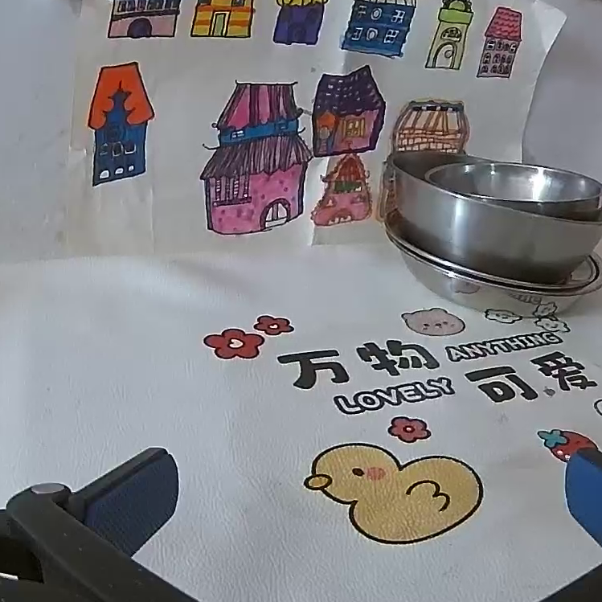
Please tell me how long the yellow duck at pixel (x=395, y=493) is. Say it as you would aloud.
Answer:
seven centimetres
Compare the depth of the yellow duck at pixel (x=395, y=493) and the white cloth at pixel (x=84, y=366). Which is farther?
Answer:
the white cloth
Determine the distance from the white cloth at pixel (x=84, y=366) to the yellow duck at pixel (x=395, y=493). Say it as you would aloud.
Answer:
seventeen centimetres
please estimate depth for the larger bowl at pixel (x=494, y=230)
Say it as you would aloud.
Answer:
thirty-six centimetres
